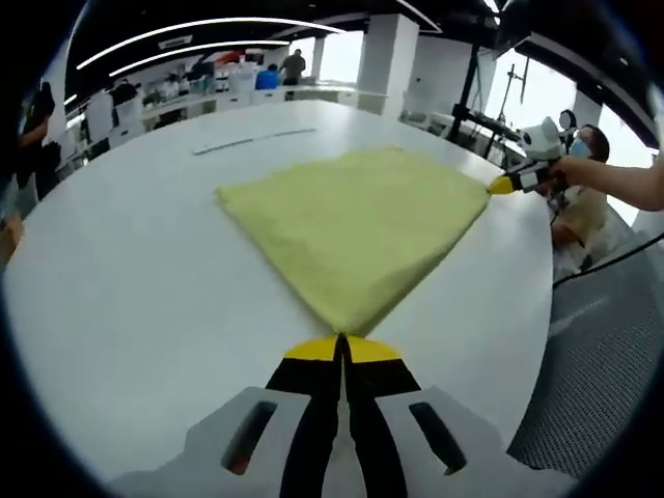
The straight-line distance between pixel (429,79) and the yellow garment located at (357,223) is 5.267 m.
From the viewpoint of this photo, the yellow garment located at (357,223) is 0.214 m away.
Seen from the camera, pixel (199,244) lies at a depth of 0.172 m.
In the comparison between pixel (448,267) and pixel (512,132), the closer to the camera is pixel (448,267).
